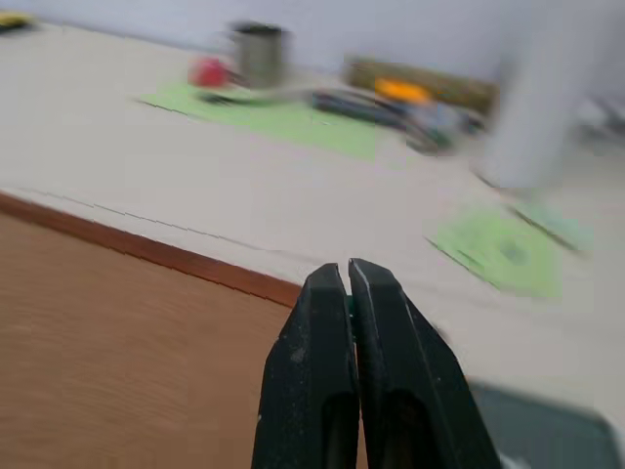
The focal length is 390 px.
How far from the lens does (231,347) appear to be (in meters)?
0.229

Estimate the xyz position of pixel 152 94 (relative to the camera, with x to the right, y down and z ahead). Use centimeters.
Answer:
(-20.1, -18.1, 49.5)

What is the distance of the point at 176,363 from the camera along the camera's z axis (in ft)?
0.712

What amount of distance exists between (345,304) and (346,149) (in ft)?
1.260

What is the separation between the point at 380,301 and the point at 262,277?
0.659 feet

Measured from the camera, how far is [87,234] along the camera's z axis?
0.935ft

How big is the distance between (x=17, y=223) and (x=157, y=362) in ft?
0.571

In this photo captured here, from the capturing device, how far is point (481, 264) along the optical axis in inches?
12.64

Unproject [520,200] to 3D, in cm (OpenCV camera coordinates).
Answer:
(21.9, -3.4, 39.3)

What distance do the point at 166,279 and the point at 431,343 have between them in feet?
0.747

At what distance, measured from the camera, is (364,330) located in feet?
0.240

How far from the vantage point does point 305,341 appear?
67mm

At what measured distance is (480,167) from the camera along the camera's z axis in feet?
1.380

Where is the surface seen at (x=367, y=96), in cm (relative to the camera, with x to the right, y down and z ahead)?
(8.3, -19.2, 53.5)

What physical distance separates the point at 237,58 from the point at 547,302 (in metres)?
0.440

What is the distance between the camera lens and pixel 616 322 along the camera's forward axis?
0.290 m

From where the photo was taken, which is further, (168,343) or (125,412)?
(168,343)

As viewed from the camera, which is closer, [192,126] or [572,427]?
[572,427]

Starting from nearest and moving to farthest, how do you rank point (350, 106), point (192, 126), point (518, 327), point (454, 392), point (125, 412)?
point (454, 392)
point (125, 412)
point (518, 327)
point (192, 126)
point (350, 106)

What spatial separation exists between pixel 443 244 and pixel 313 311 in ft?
0.942

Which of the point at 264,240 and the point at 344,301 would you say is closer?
the point at 344,301

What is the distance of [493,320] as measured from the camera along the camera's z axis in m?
0.277

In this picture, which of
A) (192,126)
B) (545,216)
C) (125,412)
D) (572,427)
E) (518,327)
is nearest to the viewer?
(125,412)
